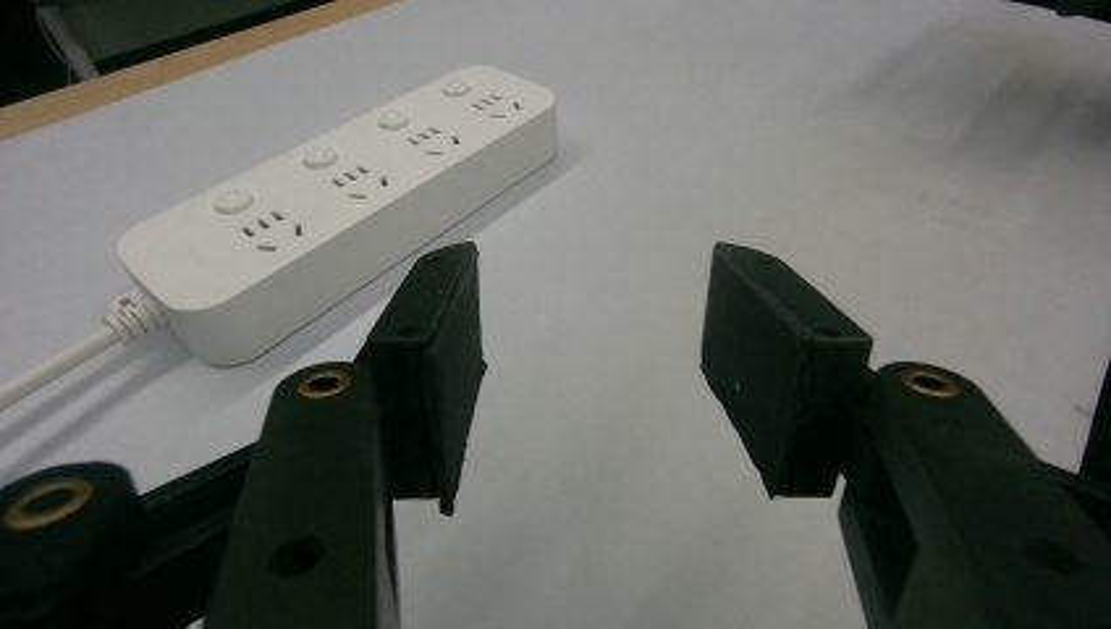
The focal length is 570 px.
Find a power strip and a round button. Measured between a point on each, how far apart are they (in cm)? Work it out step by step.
Power strip: at (247, 258), depth ≈ 21.1 cm
Round button: at (234, 203), depth ≈ 23.0 cm
Gap in the image plane ≈ 2.9 cm
Depth gap = 23.0 − 21.1 = 1.9 cm
Distance = √(gap in the image plane² + depth gap²) = √(2.9² + 1.9²) = 3.5 cm
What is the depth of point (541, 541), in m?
0.169
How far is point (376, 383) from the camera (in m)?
0.079
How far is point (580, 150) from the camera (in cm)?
31.5
